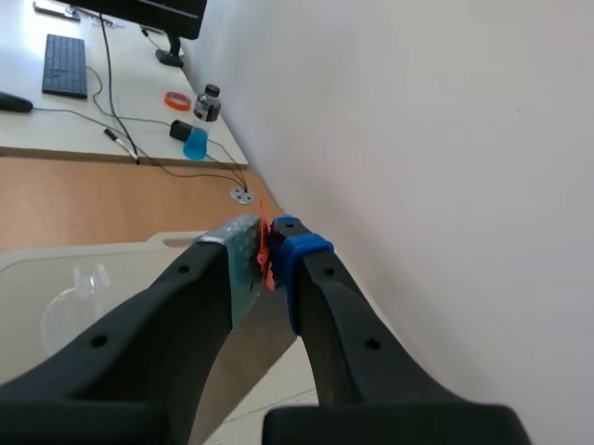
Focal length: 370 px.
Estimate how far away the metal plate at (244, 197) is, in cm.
106.6
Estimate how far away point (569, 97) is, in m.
0.509
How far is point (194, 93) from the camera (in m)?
1.382
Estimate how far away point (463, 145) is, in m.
0.634
